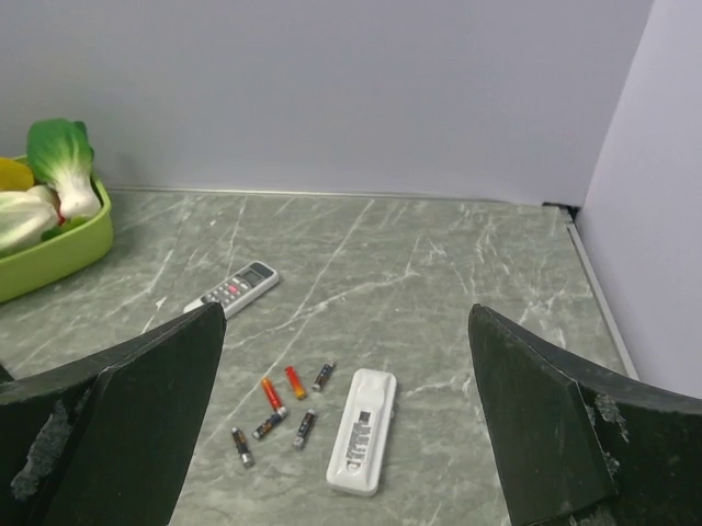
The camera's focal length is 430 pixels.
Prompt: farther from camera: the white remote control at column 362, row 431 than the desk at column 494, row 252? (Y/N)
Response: N

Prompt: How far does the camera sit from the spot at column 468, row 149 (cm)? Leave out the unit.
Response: 74

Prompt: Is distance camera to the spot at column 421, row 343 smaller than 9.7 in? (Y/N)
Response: N

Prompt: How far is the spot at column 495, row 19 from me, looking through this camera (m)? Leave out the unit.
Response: 0.60

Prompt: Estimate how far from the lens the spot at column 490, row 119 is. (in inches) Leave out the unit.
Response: 27

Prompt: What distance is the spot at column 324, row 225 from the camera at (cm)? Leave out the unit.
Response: 74

